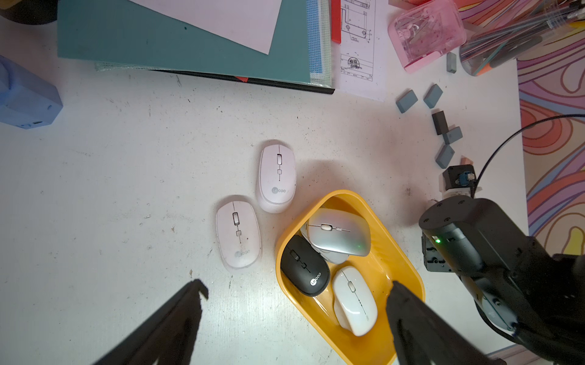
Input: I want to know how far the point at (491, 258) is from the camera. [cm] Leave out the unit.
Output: 20
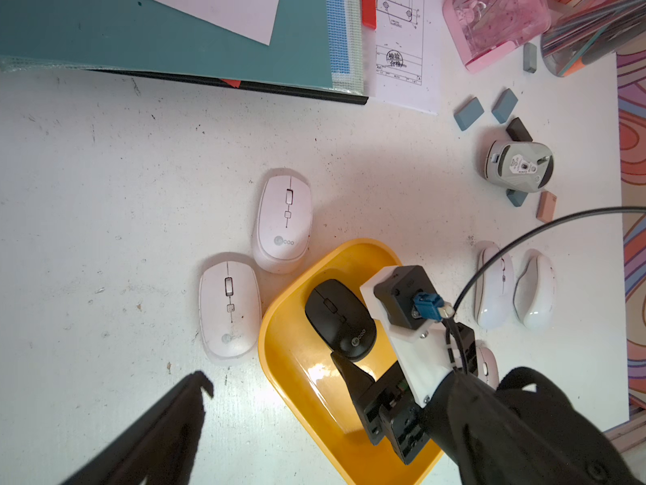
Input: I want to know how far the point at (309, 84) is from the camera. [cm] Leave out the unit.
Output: 27
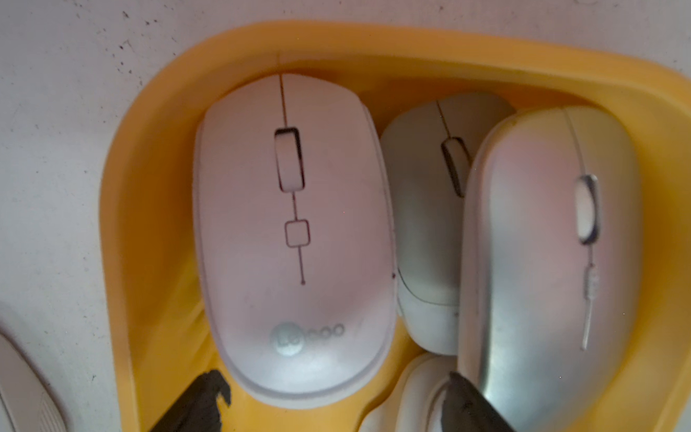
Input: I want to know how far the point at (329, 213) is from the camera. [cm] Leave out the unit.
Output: 10
